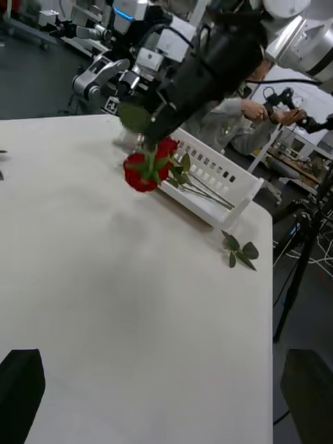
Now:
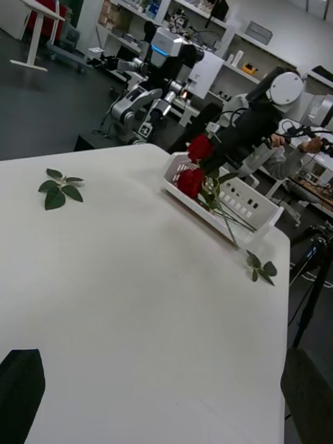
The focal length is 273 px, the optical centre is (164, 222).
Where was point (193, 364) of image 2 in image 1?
[144, 396]
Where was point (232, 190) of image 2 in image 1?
[205, 162]
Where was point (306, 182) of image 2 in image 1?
[286, 157]
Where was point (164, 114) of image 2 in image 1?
[132, 87]
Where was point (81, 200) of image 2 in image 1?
[2, 178]
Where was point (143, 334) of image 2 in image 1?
[69, 361]
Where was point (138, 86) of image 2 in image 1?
[102, 56]
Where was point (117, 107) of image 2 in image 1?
[80, 81]
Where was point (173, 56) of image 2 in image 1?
[138, 20]
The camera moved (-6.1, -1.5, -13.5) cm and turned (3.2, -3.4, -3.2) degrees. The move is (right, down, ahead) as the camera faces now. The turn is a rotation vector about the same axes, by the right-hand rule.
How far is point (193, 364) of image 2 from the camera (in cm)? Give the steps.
Match in image 1: (144, 396)
Lens distortion: small
Without the rotation = (144, 396) rotated by (-3.2, 3.4, 3.2) degrees = (149, 417)
Shift in y = 417 - 364 = 53 px
Pixels from centre = 417 - 222 = 195 px
Depth = (focal length * move down - pixels from centre * move ahead) / shift = (273 * (-1.5) - 195 * (-13.5)) / 53 = (-409.5 - (-2632.5)) / 53 = 2223 / 53 = 41.9 cm
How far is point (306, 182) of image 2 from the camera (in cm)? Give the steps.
Match in image 1: (286, 157)
Lens distortion: small
Without the rotation = (286, 157) rotated by (-3.2, 3.4, 3.2) degrees = (308, 179)
Shift in y = 179 - 182 = -3 px, too small to triangulate
Estimated depth: about 299.0 cm
